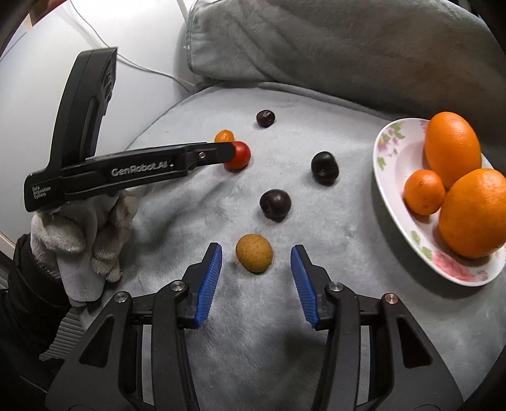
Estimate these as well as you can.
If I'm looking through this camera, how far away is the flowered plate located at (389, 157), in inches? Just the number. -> 5.4
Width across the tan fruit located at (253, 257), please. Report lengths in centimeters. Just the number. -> 2.8
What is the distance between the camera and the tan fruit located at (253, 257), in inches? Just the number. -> 4.9
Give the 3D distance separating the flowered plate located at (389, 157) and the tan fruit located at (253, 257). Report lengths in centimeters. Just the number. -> 13.9
